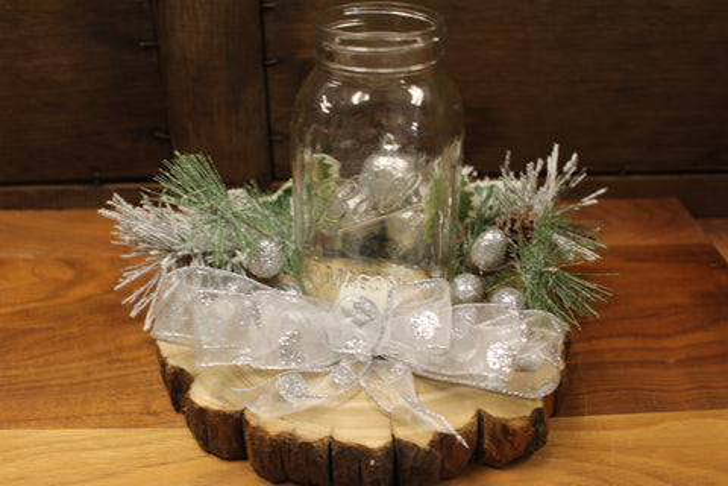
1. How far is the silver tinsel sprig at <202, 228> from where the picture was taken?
0.81m.
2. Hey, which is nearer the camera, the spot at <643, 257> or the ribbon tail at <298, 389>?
The ribbon tail at <298, 389>.
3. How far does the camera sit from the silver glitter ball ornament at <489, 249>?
0.81m.
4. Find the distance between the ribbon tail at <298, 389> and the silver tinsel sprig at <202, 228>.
0.14m.
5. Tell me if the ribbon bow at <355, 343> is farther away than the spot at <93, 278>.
Nope.
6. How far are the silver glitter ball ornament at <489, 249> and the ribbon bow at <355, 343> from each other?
0.12m.
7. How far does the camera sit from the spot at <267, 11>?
0.99m.
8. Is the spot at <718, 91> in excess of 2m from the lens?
Nope.
